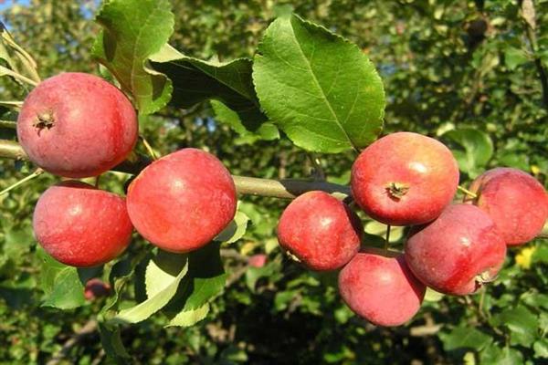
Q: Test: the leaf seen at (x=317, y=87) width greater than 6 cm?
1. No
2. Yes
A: 1
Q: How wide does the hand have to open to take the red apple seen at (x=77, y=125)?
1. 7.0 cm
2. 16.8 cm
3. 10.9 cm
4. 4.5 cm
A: 4
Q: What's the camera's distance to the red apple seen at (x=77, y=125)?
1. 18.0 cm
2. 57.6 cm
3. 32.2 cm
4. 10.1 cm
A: 3
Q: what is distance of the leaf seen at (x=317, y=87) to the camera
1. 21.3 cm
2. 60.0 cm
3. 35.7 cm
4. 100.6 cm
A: 3
